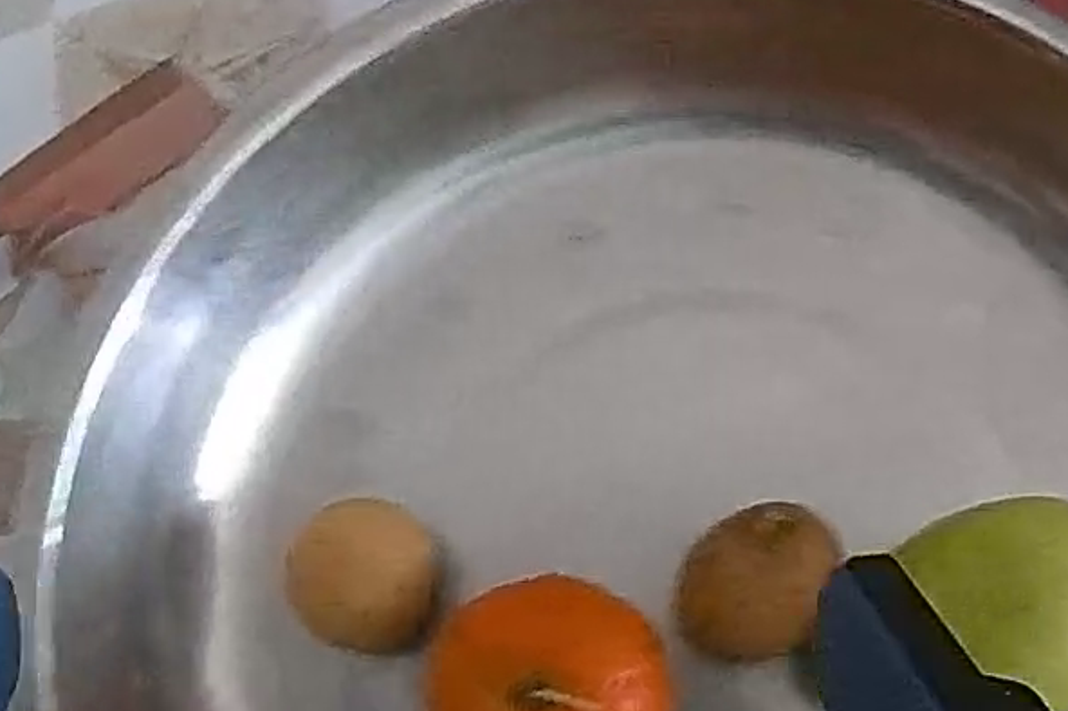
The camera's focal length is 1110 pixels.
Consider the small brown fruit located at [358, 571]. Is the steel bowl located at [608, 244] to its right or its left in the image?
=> Right
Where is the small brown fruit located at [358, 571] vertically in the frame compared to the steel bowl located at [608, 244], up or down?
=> Down
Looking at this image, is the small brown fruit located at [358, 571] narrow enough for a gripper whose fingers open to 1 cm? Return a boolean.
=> False
